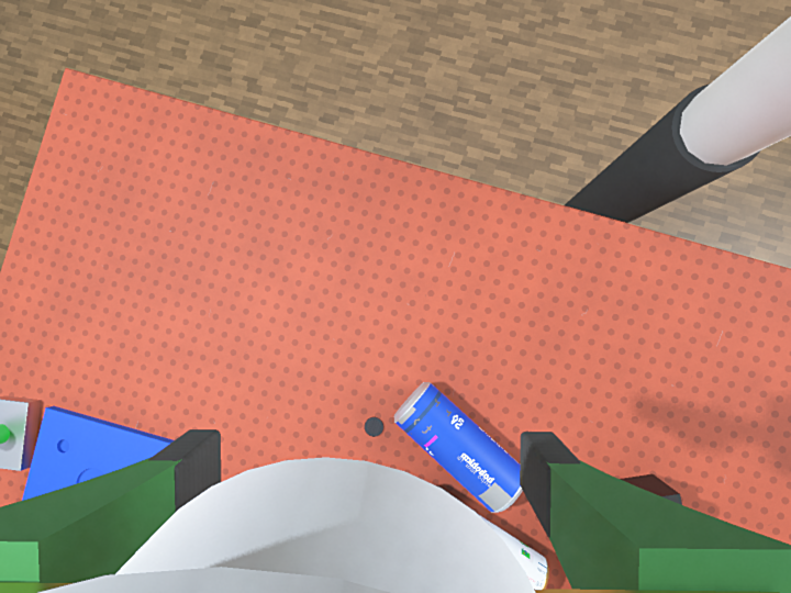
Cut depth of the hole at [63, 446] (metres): 0.005
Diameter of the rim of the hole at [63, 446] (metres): 0.015
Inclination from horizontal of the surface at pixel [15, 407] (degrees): 1
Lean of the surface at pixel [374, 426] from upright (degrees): 90
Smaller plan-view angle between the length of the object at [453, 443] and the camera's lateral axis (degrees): 42
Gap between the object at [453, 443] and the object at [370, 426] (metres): 0.023
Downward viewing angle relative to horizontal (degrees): 84
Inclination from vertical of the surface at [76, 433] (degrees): 90
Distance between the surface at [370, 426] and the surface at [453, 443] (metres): 0.099
